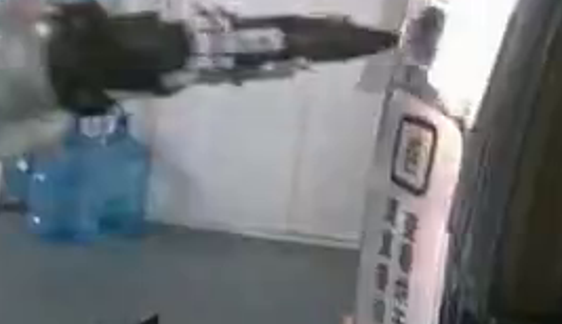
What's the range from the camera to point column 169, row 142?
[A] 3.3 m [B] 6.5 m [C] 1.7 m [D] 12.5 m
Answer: A
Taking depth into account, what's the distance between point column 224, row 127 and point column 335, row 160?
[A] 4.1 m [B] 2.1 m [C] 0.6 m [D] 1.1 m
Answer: C
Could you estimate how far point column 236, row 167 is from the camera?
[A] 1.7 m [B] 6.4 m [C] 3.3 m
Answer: C
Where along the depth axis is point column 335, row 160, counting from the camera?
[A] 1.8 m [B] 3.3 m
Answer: B
